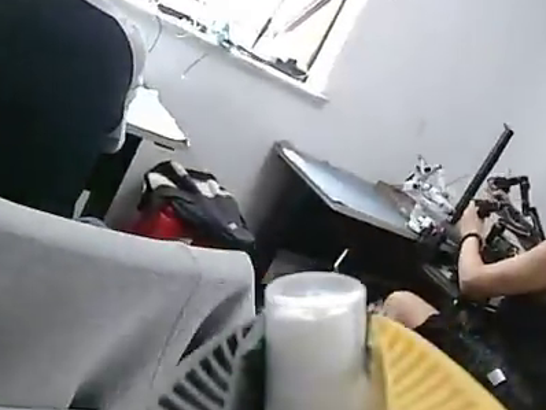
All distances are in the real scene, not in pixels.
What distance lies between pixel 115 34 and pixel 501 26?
236.8 cm

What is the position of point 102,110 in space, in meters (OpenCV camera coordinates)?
(-0.237, -0.132, 0.897)

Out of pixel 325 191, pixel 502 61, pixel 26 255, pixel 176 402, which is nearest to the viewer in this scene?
pixel 176 402

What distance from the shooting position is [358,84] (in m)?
2.67

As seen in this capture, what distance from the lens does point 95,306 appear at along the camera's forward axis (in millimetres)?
569

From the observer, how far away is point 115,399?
2.124 feet

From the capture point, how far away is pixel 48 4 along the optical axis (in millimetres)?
805

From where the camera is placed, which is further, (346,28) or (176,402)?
(346,28)

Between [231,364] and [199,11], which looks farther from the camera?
[199,11]

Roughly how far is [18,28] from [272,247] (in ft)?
6.09

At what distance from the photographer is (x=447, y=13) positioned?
267.2 centimetres

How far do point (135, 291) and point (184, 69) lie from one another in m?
1.92

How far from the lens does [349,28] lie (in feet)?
8.33

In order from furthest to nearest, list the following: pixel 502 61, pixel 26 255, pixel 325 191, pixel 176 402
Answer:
pixel 502 61, pixel 325 191, pixel 26 255, pixel 176 402

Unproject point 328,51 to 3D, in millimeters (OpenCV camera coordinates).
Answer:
(230, -638, 2558)

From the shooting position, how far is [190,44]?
2.36 metres

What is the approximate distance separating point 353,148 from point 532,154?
927 millimetres

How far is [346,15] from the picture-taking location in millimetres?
2518

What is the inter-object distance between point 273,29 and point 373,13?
44.6 cm

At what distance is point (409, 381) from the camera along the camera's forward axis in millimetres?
103

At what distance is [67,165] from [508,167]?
8.454 ft

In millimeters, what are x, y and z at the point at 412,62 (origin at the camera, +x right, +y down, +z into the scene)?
(620, -638, 2712)

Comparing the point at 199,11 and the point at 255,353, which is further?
the point at 199,11
